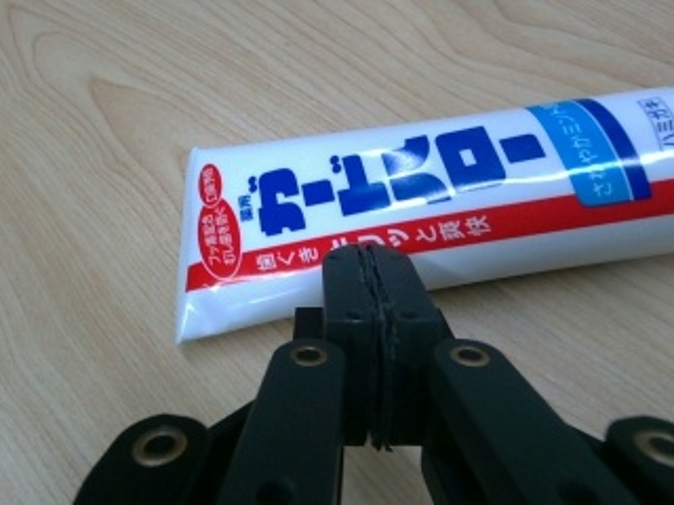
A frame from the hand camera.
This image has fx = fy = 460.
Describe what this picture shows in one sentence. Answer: A black two-fingered gripper is in front of a white tube with blue and red Japanese lettering and a red stripe, lying on a light wood-grain surface.
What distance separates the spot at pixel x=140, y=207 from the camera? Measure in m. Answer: 0.146 m
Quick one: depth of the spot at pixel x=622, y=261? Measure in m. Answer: 0.125 m
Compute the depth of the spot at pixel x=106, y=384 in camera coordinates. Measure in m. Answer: 0.122 m
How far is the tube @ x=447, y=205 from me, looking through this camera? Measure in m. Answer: 0.104 m
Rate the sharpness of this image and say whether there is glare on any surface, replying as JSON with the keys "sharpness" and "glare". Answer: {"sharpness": "slightly soft", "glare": true}
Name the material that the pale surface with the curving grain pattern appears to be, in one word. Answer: Wood
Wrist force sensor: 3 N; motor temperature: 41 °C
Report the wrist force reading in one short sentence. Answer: The wrist force sensor reads 3 N.
